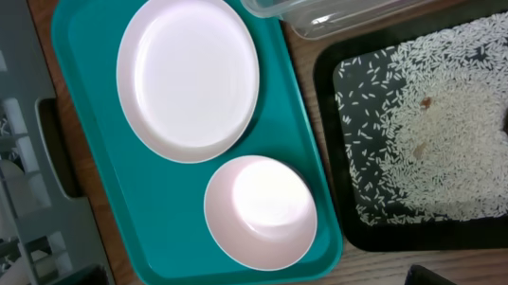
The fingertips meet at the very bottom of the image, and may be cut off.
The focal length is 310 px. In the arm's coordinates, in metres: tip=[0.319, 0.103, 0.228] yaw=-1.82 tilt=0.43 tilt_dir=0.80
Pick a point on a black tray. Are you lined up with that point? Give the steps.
Black tray: at (502, 232)
Spot straight below the gripper: (342, 157)
Error right in the image ≈ 0.138 m
Error up in the image ≈ -0.054 m
Image right, in the arm's axes = (cos(yaw), sin(yaw)) = (cos(-1.82), sin(-1.82)) = (-0.247, -0.969)
Image up, in the arm's axes = (-sin(yaw), cos(yaw)) = (0.969, -0.247)
Move = error right × image right + error up × image up = 0.138 × (-0.247, -0.969) + (-0.054) × (0.969, -0.247) = (-0.086, -0.120) m
New position = tip + move = (0.319, 0.103) + (-0.086, -0.120) = (0.233, -0.017) m
Length of the move = √((-0.086)² + (-0.120)²) = 0.148 m
Lined up (within 0.02 m)? 0.148 ≥ 0.02, so no
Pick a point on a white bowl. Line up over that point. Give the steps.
White bowl: at (261, 209)
Spot straight below the gripper: (342, 157)
Error right in the image ≈ -0.087 m
Error up in the image ≈ -0.068 m
Image right, in the arm's axes = (cos(yaw), sin(yaw)) = (cos(-1.82), sin(-1.82)) = (-0.247, -0.969)
Image up, in the arm's axes = (-sin(yaw), cos(yaw)) = (0.969, -0.247)
Move = error right × image right + error up × image up = -0.087 × (-0.247, -0.969) + (-0.068) × (0.969, -0.247) = (-0.044, 0.101) m
New position = tip + move = (0.319, 0.103) + (-0.044, 0.101) = (0.275, 0.204) m
Length of the move = √((-0.044)² + 0.101²) = 0.110 m
Already lined up (within 0.02 m)? 0.110 ≥ 0.02, so no
